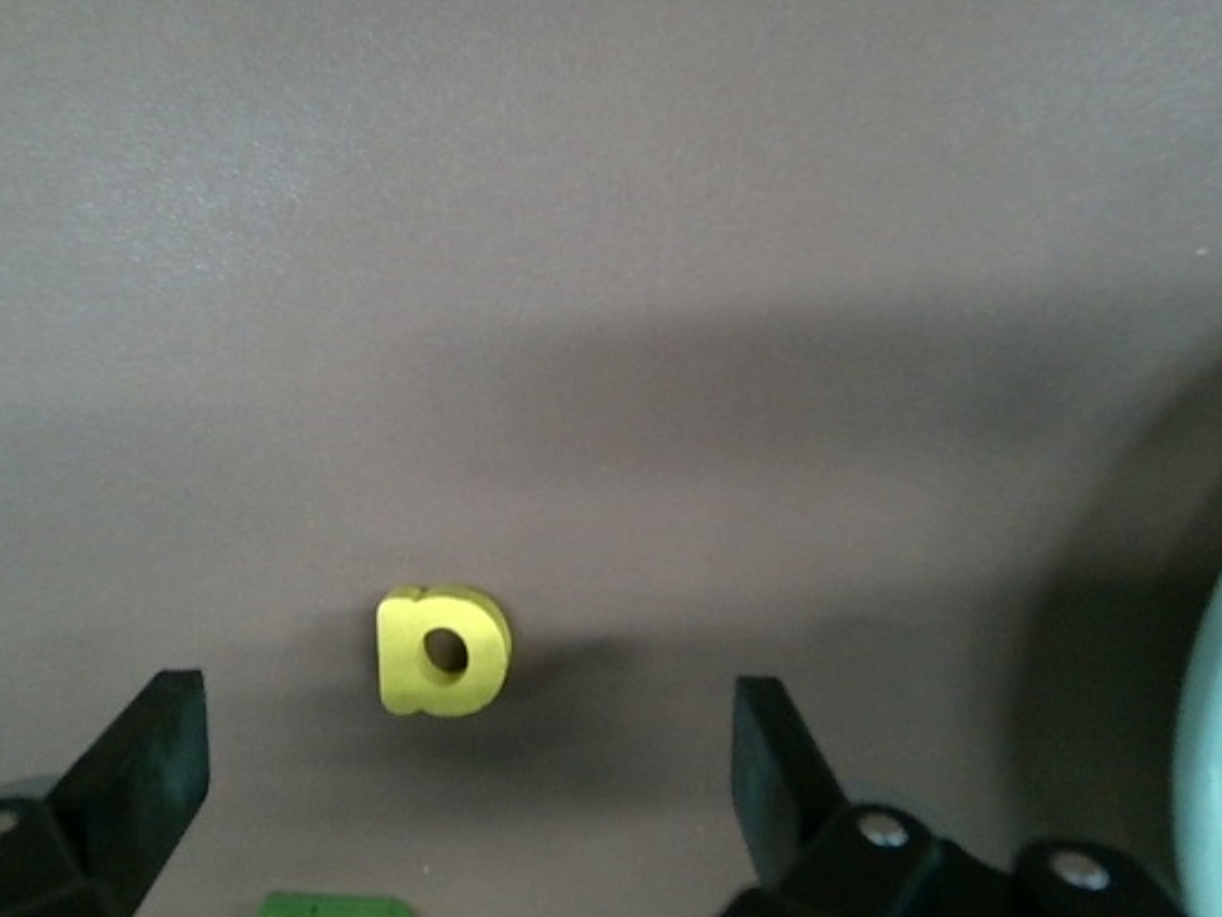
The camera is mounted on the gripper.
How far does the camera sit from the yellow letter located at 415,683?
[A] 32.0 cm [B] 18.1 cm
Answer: B
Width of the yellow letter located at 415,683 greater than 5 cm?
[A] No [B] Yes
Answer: A
